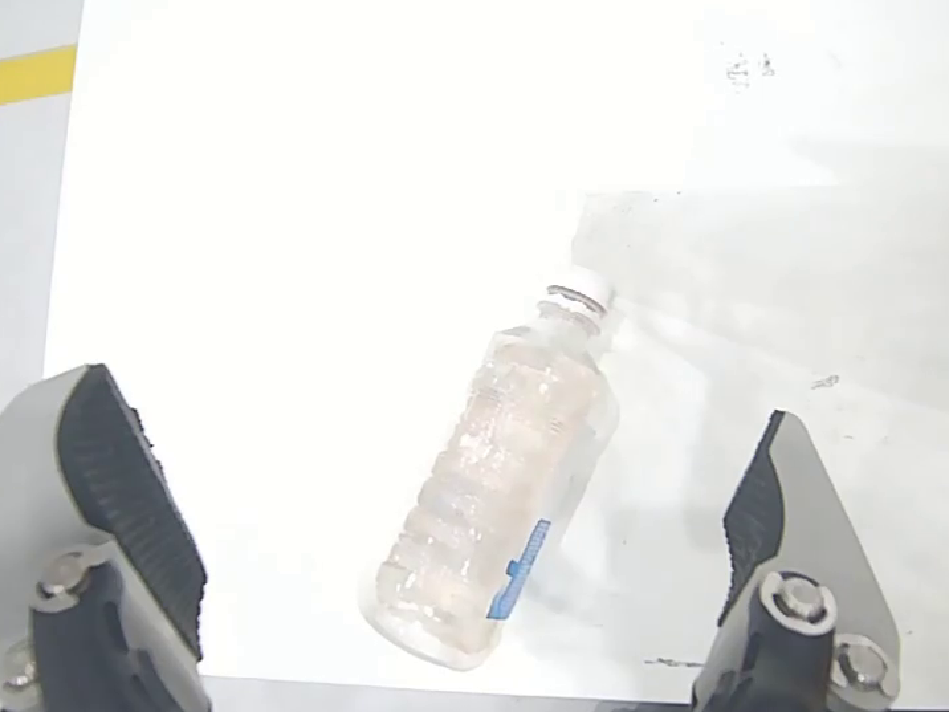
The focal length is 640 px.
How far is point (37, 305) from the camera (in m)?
1.088
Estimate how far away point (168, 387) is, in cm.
36.2
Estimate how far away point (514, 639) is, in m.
0.309
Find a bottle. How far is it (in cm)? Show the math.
Pixel: (502, 489)
Edge pixels: (419, 655), (604, 279)
Span in the image = √((604 - 419)² + (655 - 279)²) = 419 px
Actual span ≈ 18.1 cm
Distance = focal length · actual span / span in the image = 640 · 18.1 / 419 = 27.6 cm
